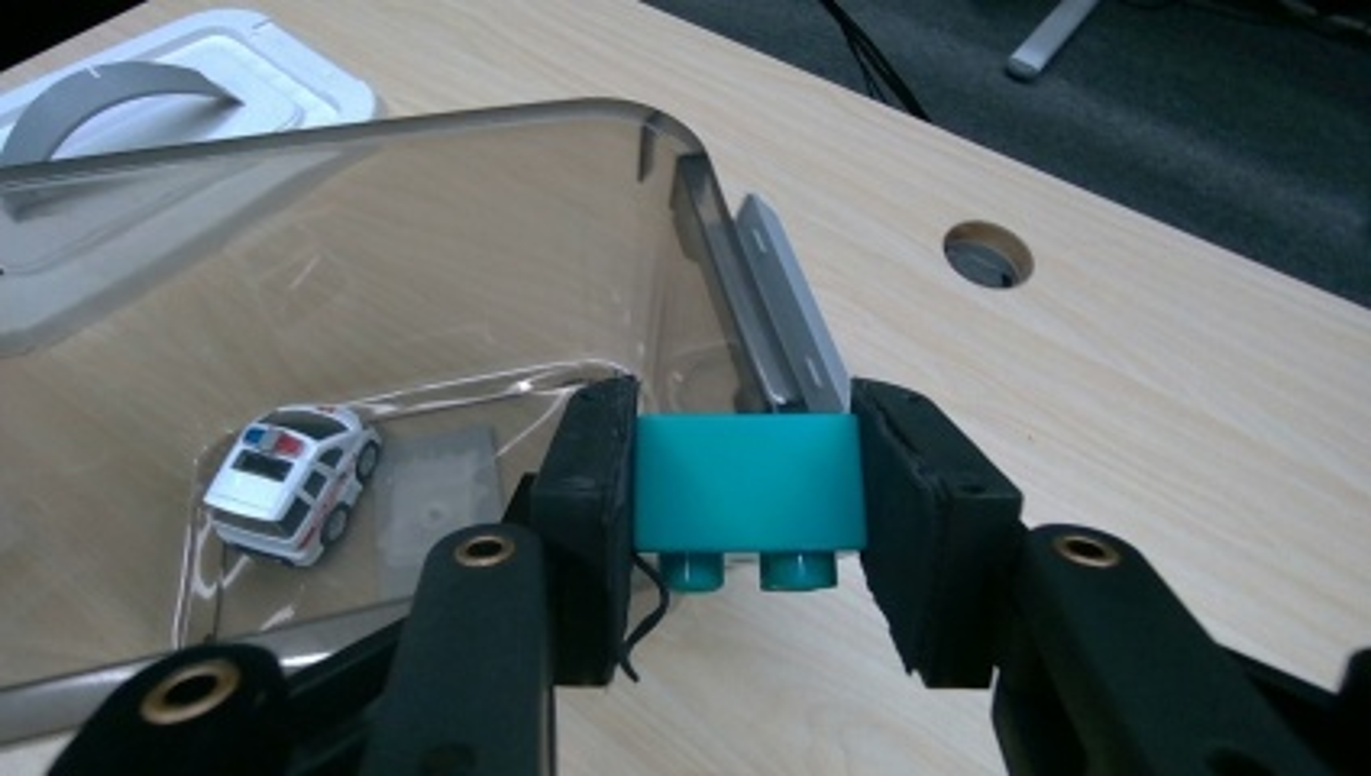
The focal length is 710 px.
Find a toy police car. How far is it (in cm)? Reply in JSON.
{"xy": [295, 476], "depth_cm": 25.4}
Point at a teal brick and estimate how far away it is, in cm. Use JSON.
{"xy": [745, 480], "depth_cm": 9.3}
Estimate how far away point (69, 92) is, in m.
0.338
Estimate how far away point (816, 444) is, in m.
0.095
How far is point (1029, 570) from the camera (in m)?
0.068
